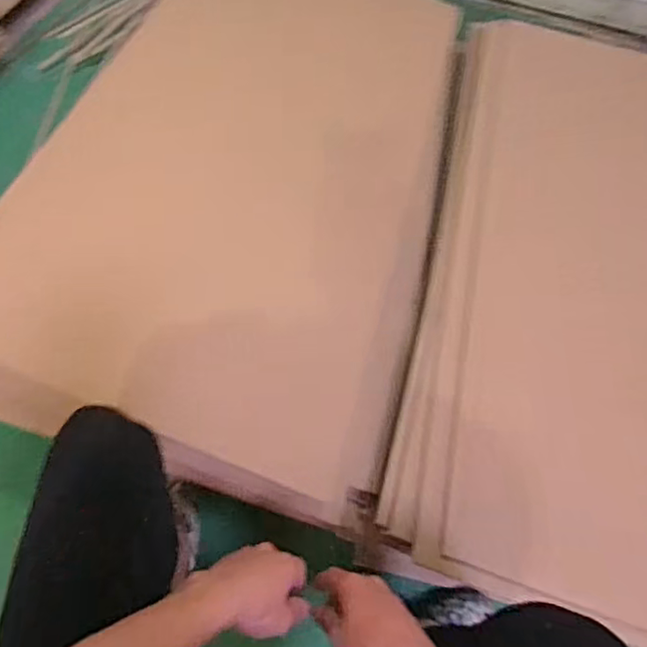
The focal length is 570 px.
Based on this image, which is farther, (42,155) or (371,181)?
(371,181)

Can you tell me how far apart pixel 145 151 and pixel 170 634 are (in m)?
0.932

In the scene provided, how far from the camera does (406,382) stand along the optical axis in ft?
3.204

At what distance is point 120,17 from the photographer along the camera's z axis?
4.394 ft

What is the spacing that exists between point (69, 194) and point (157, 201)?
0.613 ft

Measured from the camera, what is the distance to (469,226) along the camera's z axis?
1118 millimetres

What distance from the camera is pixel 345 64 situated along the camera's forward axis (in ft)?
4.367

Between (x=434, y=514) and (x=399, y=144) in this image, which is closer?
(x=434, y=514)

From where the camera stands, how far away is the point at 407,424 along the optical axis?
36.79 inches

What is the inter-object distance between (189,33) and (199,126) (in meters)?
0.259

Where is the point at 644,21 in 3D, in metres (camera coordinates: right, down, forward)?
(0.944, -0.917, 1.805)

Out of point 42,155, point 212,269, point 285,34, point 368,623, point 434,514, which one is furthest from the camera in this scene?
point 285,34

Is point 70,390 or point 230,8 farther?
point 230,8

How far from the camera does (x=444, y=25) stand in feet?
4.573

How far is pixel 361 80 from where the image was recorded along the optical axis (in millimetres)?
1317

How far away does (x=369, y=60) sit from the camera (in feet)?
4.380

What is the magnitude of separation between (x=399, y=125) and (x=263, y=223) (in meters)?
0.379

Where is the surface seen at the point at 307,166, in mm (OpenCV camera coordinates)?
(-39, -359, 1262)

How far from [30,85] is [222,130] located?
65.7cm

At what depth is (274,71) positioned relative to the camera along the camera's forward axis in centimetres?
128.2

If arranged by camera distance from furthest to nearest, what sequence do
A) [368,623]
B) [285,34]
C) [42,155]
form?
1. [285,34]
2. [42,155]
3. [368,623]

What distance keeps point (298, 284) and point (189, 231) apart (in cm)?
26.4

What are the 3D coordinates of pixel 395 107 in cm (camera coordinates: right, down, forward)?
(16.0, -50.0, 129.8)
